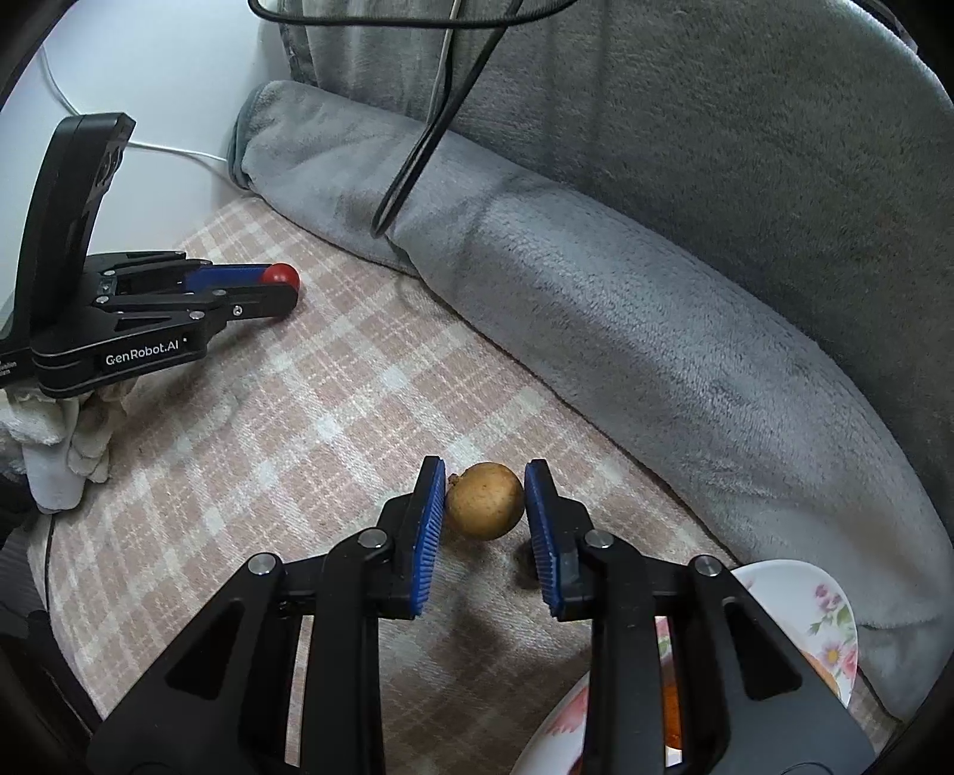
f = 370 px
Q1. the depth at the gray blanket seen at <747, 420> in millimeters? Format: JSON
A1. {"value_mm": 103}

